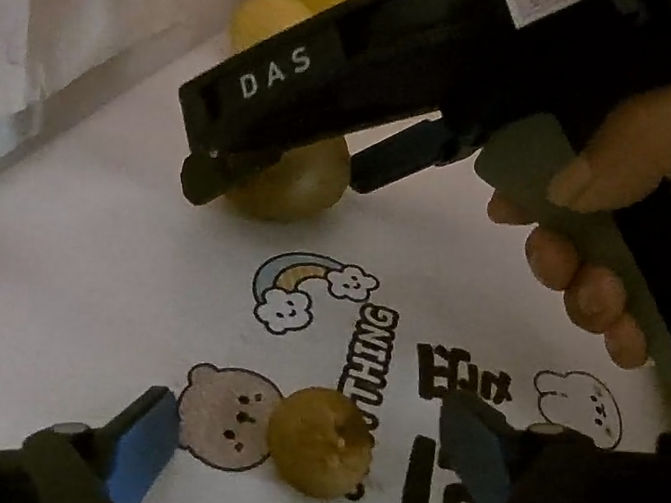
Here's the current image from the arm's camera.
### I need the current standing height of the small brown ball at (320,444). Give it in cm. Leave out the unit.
2.6

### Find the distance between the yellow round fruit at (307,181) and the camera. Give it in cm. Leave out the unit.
23.6

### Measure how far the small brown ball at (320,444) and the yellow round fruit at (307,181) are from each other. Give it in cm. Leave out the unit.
11.7

